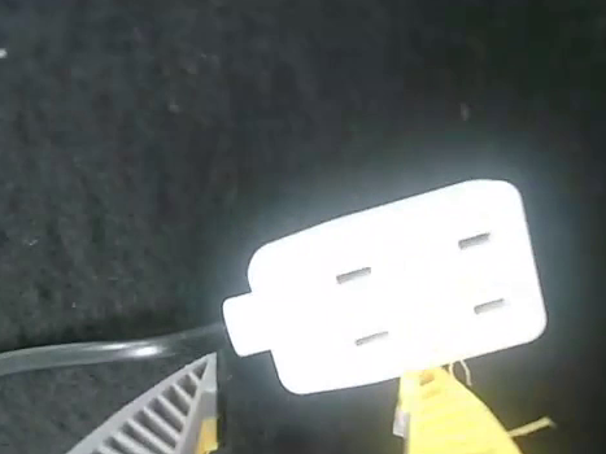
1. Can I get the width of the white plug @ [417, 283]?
3.0 cm
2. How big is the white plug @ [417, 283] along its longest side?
5.6 cm
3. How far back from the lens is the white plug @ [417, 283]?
10.3 cm
